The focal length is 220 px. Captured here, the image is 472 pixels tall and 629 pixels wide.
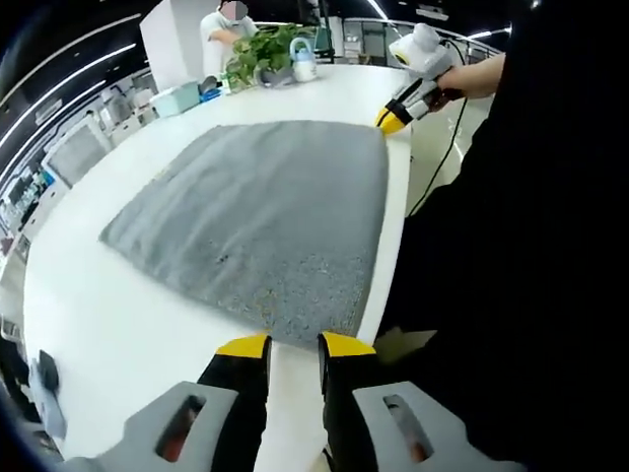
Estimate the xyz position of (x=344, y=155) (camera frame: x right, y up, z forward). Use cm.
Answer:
(3.8, 10.0, 25.5)

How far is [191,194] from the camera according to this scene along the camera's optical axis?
0.233 metres

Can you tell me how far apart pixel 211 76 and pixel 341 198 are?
40.26 inches

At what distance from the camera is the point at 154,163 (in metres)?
0.347

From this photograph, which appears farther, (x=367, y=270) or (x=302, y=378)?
(x=367, y=270)

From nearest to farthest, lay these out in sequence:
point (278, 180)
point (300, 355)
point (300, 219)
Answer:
point (300, 355) → point (300, 219) → point (278, 180)

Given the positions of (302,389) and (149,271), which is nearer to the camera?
(302,389)

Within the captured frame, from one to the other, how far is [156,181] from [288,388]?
0.353 metres

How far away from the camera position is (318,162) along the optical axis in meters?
0.248

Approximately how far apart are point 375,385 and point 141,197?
0.370 metres

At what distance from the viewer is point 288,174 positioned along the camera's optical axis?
0.236m

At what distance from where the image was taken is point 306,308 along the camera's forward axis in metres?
0.137

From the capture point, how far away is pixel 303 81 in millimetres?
722

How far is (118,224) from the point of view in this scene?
219 millimetres

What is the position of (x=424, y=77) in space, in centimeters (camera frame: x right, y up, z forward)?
(16.1, 22.4, 21.4)

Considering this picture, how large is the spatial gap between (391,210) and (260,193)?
0.133 m

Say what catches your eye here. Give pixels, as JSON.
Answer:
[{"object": "white worktop", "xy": [119, 325]}]

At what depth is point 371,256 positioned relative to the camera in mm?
163
